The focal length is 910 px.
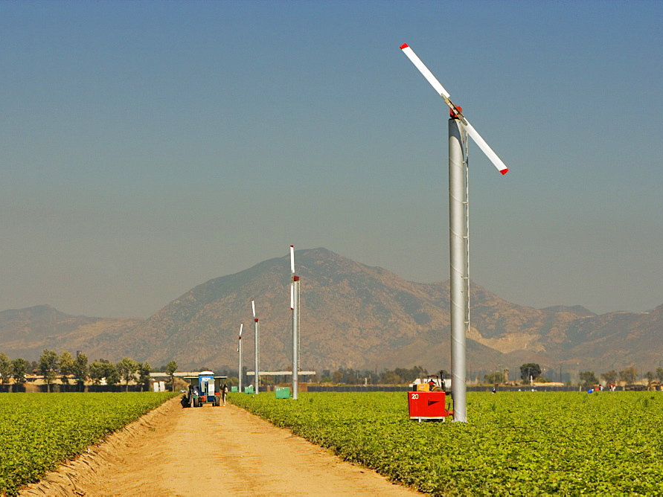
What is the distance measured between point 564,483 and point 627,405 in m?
51.3

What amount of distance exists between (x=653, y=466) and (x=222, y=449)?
22.0 meters

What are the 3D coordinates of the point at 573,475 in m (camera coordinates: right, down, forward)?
(5.75, 5.41, 21.80)

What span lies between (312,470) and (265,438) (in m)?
15.8

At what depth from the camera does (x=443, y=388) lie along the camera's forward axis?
153 ft

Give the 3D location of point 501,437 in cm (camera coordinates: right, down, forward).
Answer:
(608, 673, 3268)

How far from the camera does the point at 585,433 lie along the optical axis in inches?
1389

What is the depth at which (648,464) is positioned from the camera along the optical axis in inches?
940

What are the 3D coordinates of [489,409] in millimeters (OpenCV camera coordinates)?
(9807, 9971, 56679)

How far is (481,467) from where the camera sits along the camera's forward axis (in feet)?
79.4

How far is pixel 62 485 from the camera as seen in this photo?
28.0 metres

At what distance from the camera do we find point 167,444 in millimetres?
45556

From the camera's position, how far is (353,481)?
2835 centimetres

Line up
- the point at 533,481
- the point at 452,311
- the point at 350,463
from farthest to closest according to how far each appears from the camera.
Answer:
the point at 452,311 → the point at 350,463 → the point at 533,481

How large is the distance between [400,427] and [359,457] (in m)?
5.84

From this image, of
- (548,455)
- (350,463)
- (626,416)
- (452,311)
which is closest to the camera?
(548,455)

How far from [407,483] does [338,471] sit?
4.88 metres

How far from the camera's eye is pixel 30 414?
179ft

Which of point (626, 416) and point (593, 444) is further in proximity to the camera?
point (626, 416)

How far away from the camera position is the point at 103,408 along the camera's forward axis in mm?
65050

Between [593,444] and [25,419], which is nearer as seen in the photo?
[593,444]

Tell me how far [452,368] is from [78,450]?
16746 millimetres

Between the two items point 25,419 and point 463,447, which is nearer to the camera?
point 463,447
